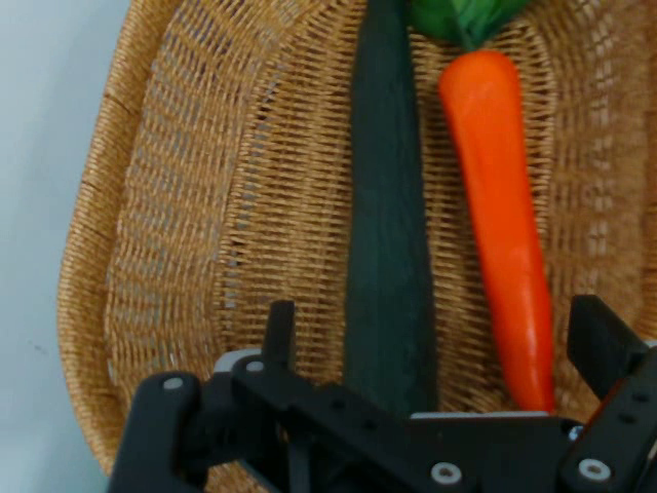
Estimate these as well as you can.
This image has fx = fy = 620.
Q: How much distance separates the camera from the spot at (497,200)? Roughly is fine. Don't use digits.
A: two hundred ninety millimetres
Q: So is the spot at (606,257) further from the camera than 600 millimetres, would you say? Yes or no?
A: no
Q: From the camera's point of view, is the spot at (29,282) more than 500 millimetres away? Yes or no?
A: no
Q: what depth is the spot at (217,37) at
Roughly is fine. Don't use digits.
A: three hundred sixty-eight millimetres
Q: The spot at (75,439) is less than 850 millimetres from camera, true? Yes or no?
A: yes
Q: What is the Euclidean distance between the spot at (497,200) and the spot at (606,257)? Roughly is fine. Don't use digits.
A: fifty-three millimetres
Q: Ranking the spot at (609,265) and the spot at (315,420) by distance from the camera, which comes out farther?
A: the spot at (609,265)
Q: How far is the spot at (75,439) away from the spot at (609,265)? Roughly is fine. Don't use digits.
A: three hundred eleven millimetres
